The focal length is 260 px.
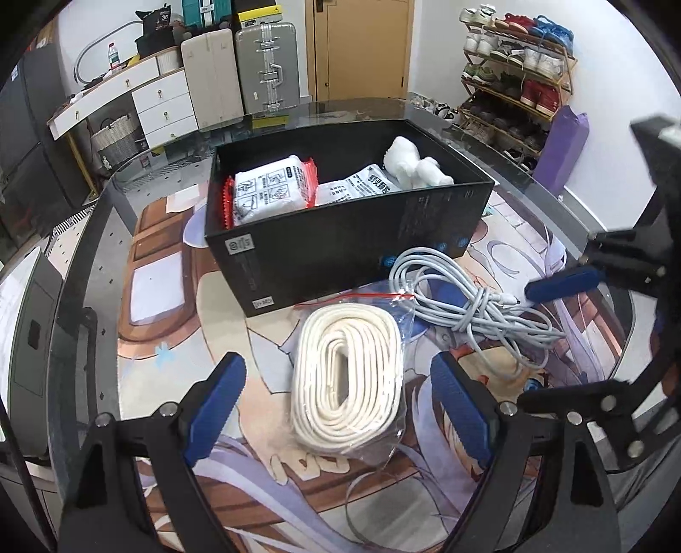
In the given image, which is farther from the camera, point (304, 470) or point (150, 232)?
point (150, 232)

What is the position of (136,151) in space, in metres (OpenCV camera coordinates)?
(-1.306, -0.848, 1.149)

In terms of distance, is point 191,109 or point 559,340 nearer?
point 559,340

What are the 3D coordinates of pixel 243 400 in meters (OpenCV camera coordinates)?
(-0.055, 0.068, 0.134)

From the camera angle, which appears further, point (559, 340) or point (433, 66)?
point (433, 66)

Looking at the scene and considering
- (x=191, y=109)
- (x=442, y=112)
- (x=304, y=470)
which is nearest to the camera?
(x=304, y=470)

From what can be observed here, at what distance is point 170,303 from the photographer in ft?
0.564

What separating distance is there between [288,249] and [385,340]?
0.071 m

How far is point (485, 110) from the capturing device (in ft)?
3.780

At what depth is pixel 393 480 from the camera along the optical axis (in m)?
0.107

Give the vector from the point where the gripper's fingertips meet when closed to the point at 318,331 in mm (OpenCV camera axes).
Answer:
(-11, -8, 13)

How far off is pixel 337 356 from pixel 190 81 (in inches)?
65.06

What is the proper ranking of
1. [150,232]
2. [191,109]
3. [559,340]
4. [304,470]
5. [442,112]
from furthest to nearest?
1. [442,112]
2. [191,109]
3. [150,232]
4. [559,340]
5. [304,470]

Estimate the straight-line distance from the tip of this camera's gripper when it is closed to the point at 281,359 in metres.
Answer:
0.041

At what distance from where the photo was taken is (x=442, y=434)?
121 millimetres

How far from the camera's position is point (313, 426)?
0.362 ft

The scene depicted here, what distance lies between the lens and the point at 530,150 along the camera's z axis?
97.5 centimetres

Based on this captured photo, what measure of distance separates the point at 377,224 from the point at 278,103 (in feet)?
5.217

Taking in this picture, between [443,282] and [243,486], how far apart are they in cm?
18.9

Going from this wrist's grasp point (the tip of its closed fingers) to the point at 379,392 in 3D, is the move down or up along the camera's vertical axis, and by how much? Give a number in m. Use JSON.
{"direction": "down", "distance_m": 0.019}

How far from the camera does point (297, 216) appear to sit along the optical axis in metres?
0.117

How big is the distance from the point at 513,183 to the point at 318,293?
0.321 meters

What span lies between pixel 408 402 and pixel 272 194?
14.6 centimetres

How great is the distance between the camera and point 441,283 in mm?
184

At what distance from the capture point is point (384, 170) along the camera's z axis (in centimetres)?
23.5

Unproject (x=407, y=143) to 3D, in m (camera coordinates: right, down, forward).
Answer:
(0.060, -0.121, 0.200)

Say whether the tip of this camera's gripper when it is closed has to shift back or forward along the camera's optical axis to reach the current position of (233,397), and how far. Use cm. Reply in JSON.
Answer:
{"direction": "back", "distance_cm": 3.7}
